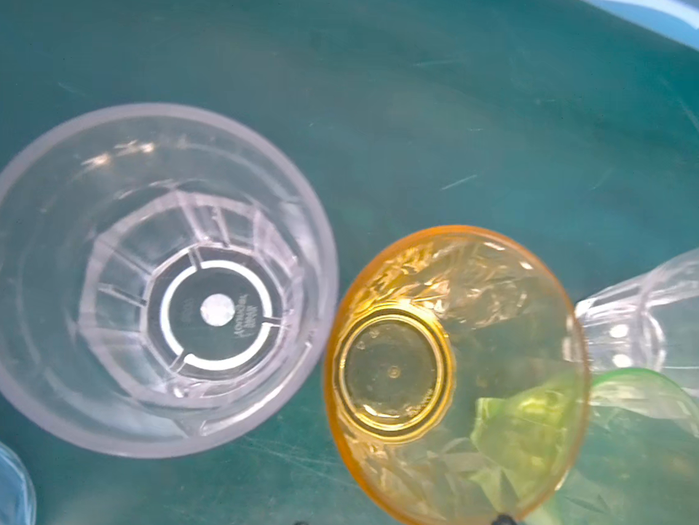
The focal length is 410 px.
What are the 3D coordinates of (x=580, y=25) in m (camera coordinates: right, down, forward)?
(0.152, -0.143, 0.265)

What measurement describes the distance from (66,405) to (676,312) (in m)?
0.203

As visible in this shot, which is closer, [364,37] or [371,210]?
[371,210]

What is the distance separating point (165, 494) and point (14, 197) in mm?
125

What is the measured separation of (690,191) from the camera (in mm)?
253

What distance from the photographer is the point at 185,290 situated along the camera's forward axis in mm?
194

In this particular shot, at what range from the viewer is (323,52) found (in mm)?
231

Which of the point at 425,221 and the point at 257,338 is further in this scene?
the point at 425,221

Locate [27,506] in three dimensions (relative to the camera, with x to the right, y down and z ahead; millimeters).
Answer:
(-121, 87, 167)

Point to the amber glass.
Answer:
(455, 381)

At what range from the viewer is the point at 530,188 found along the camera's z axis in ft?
0.768

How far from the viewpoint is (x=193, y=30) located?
222 mm

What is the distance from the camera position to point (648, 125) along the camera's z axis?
0.258 meters

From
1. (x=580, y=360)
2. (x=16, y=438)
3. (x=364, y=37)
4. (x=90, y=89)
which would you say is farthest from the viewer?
(x=364, y=37)

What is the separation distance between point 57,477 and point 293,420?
92 mm

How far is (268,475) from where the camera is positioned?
0.183 metres

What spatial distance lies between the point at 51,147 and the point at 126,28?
0.134 metres

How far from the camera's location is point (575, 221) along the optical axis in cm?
23.5
